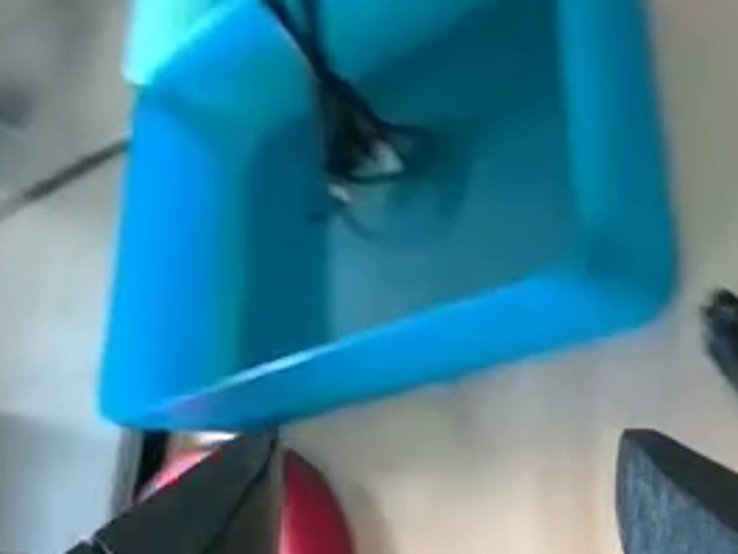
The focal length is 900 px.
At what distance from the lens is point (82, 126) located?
296.9 centimetres

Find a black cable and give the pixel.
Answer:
(332, 96)

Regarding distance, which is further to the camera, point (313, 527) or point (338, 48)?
point (338, 48)

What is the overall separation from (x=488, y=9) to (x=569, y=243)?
128 mm

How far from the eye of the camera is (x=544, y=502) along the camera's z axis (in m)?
0.30

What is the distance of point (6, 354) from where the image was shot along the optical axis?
9.308ft

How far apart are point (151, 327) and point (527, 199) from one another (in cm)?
19.3

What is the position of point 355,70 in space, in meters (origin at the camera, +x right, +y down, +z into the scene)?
(-0.007, -0.099, 0.443)

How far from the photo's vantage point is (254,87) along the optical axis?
1.511ft

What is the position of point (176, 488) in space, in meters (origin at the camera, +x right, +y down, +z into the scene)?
(-0.018, 0.020, 0.085)

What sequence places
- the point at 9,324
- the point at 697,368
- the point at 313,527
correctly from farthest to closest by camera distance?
the point at 9,324 > the point at 313,527 > the point at 697,368

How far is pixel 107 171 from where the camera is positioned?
2.73 m

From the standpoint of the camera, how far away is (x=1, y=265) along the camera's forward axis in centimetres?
310.4

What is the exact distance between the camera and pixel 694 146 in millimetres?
306

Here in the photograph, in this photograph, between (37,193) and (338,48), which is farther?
(37,193)

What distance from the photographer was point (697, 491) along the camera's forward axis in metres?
0.08

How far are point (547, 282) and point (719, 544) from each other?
0.17 m

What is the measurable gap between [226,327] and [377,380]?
14.6cm
